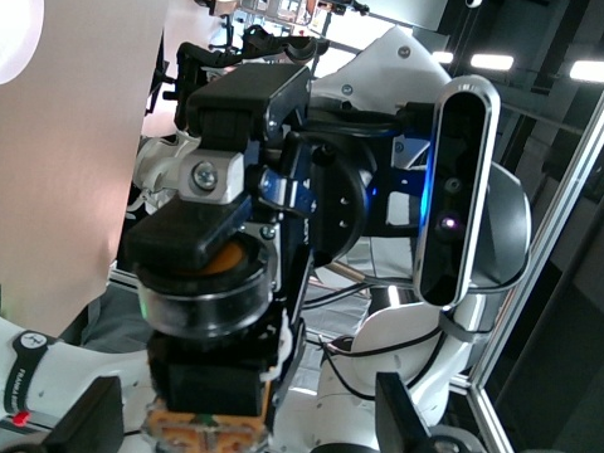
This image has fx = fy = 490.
### I need to point straight at the orange switch near <205, 439>. How much left/right, how much up/down?
left: 18 mm, down: 28 mm

### Distance from the jaw tips to the orange switch near <205, 439> along the approach axis?
15 mm

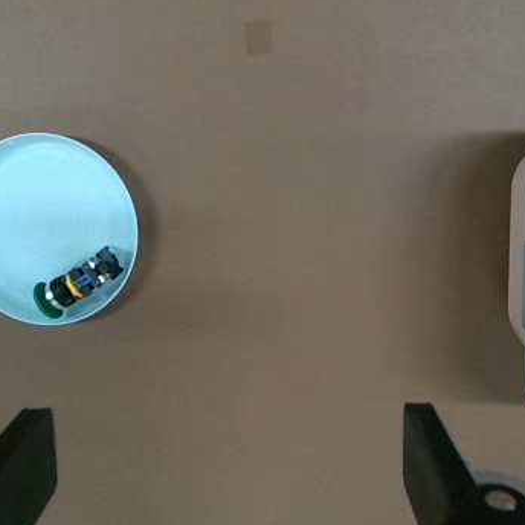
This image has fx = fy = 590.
### Distance from the jaw tips to the small black switch near <83, 281> along the approach axis?
368 mm

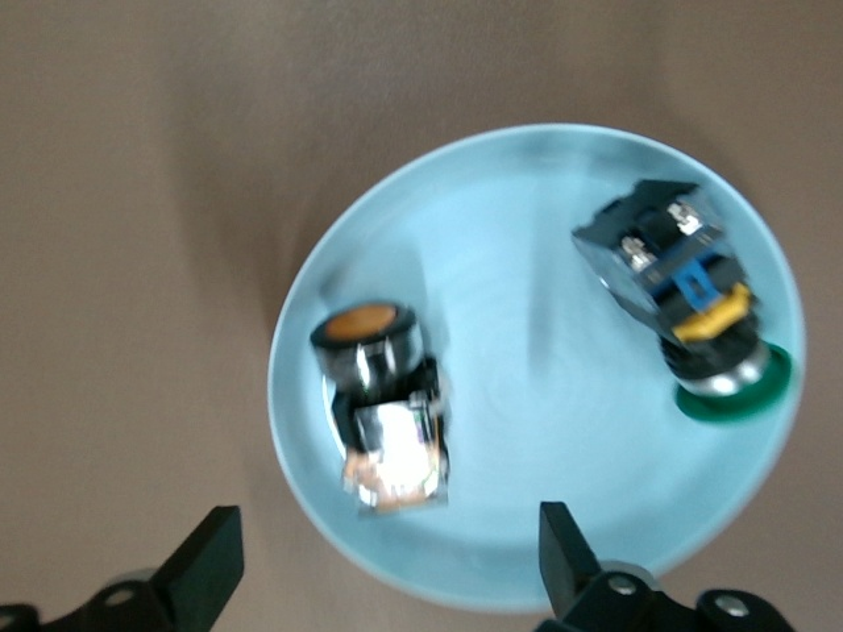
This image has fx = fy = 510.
### Distance from the jaw tips to the light blue plate near <527, 383> along the approach axis?
32 mm

